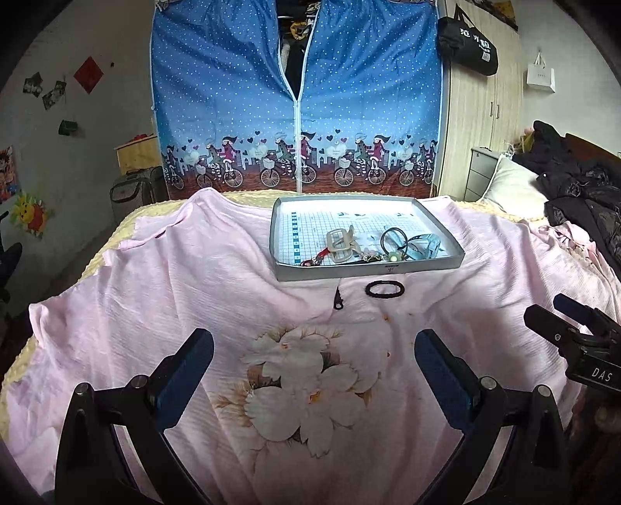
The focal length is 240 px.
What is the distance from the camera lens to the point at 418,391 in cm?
18.4

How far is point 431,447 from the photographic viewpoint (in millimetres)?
140

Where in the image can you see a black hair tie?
(384, 288)

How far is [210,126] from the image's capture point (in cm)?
94.8

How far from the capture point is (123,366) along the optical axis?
0.560 ft

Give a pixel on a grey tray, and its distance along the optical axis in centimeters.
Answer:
(365, 270), 36.4 centimeters

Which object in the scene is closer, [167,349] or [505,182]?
[167,349]

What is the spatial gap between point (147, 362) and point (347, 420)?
206 millimetres

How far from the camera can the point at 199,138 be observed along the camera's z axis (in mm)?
974

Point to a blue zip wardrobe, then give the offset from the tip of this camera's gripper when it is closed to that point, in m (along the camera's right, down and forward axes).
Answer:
(295, 97), offset (-0.075, -0.789, 0.778)

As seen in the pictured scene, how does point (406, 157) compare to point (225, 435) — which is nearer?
point (225, 435)

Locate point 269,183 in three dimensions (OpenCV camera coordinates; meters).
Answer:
(-0.213, -0.393, 1.149)

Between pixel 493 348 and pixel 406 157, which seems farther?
pixel 406 157

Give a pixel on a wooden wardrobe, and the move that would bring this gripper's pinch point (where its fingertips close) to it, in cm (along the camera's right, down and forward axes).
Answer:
[481,117], offset (101.6, -89.9, 82.2)

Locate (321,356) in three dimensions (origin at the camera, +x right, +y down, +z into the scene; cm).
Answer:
(1.0, 9.3, 22.0)

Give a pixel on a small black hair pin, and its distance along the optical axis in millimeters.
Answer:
(339, 299), 331 millimeters

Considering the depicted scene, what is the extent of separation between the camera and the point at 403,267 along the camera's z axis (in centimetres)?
36.8

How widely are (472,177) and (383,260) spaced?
48.85 inches

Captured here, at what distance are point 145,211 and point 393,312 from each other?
68.2 cm

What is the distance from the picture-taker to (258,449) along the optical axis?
0.134 m

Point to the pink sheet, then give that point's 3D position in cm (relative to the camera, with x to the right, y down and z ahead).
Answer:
[155, 303], at (-20.5, 5.5, 26.1)

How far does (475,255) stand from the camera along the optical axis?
15.95 inches

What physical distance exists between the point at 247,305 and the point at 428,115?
1251 millimetres
